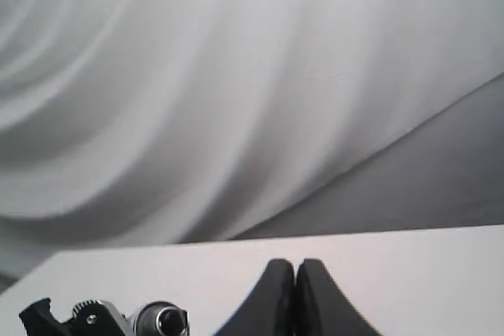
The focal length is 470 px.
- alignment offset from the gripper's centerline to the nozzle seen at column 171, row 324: left by 10.8 centimetres; down by 20.6 centimetres
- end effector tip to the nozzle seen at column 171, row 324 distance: 35.8 centimetres
